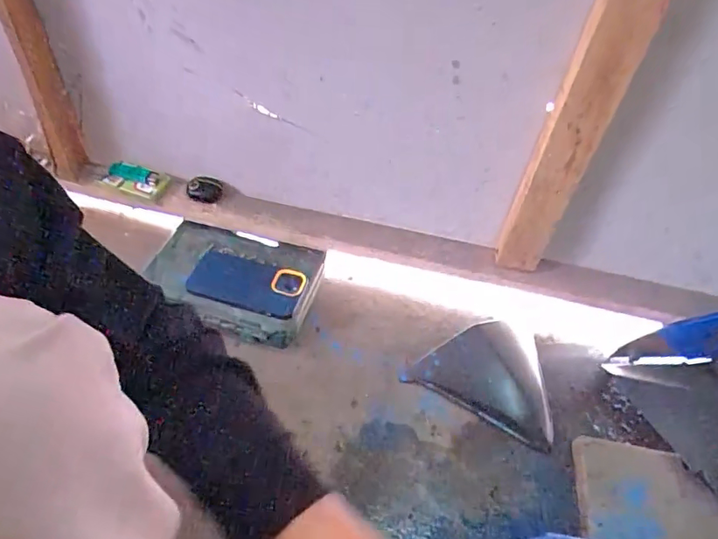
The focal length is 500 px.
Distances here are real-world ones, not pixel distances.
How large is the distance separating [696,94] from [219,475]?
2.148ft

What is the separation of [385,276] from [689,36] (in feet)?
1.603

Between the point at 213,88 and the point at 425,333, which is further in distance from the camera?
the point at 425,333

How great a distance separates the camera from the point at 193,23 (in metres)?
0.630

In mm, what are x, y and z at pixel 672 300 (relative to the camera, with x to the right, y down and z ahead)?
(461, 46, 741)

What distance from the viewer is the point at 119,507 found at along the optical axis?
0.185m

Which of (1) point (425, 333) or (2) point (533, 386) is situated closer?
(2) point (533, 386)

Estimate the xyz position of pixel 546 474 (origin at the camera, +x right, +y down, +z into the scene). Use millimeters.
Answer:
(249, 273, 671)

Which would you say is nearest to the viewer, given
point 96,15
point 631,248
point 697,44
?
point 697,44

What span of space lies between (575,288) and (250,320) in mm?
484

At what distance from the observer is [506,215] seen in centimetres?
74.7

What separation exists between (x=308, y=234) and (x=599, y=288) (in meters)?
0.451

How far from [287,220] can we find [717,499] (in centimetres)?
68.7

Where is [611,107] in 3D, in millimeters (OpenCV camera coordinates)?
(297, -191, 594)

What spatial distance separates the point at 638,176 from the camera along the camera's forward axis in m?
0.708

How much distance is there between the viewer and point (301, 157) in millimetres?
771

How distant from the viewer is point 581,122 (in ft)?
1.904

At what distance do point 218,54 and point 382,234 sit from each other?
342mm

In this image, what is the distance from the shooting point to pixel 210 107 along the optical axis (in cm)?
76.7

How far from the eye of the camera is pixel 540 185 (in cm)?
66.3

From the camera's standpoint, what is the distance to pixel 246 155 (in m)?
0.820

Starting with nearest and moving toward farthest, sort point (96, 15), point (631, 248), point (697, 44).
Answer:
point (697, 44)
point (96, 15)
point (631, 248)

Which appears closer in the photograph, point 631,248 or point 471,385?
point 471,385
